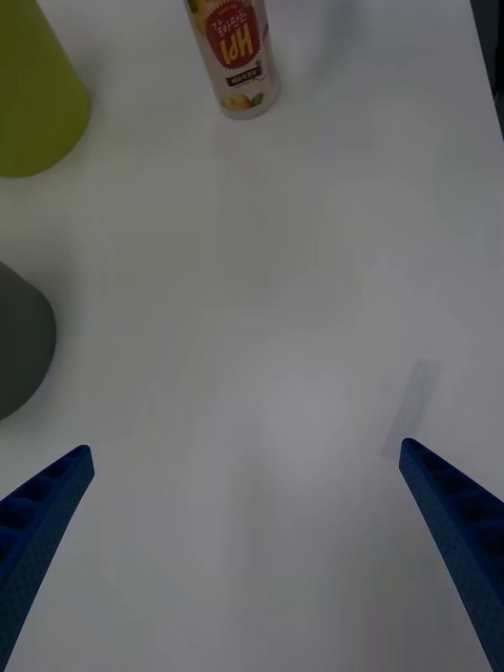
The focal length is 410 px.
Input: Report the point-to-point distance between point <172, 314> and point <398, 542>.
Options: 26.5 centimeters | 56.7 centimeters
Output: 26.5 centimeters
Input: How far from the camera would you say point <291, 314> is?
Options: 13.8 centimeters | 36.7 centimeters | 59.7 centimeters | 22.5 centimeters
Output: 36.7 centimeters
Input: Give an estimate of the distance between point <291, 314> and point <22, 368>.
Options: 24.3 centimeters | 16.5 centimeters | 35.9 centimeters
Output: 24.3 centimeters
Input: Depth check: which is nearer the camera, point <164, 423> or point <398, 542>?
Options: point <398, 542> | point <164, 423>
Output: point <398, 542>
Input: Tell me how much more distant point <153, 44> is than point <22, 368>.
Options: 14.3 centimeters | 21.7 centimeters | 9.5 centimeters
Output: 14.3 centimeters
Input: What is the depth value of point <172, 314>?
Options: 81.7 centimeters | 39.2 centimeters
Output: 39.2 centimeters
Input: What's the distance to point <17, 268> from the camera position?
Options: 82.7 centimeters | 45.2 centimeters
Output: 45.2 centimeters
